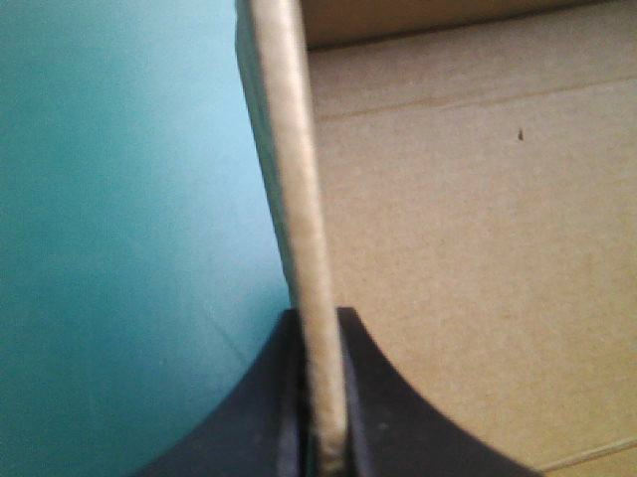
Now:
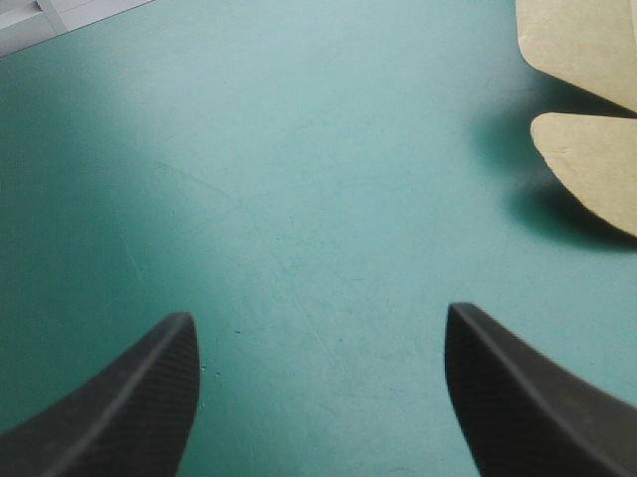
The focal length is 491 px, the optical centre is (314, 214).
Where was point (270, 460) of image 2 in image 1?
out of view
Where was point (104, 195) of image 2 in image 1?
[62, 300]
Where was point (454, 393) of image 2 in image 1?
on the gripper
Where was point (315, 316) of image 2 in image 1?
out of view
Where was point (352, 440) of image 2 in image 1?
out of view
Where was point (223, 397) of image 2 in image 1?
out of view
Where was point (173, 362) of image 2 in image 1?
on the gripper
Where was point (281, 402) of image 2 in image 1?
out of view
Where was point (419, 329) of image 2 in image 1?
out of view
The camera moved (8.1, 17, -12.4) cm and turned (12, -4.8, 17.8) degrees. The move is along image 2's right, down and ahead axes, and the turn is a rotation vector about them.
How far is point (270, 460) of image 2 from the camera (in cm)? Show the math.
Match in image 1: out of view, so can't triangulate
Estimated depth ≈ 28.5 cm
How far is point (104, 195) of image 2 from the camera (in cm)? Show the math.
Match in image 1: (62, 300)
Lens distortion: small
Without the rotation = (62, 300) rotated by (-12, 4.8, -17.8) degrees = (150, 477)
Shift in y = 477 − 195 = 282 px
Pixels from centre = 477 − 214 = 263 px
Depth = (focal length × move down − pixels from centre × move ahead) ÷ shift = (491 × 17 − 263 × (-12.4)) ÷ 282 = (8347 − (-3261.2)) ÷ 282 = 11608.2 ÷ 282 = 41.2 cm
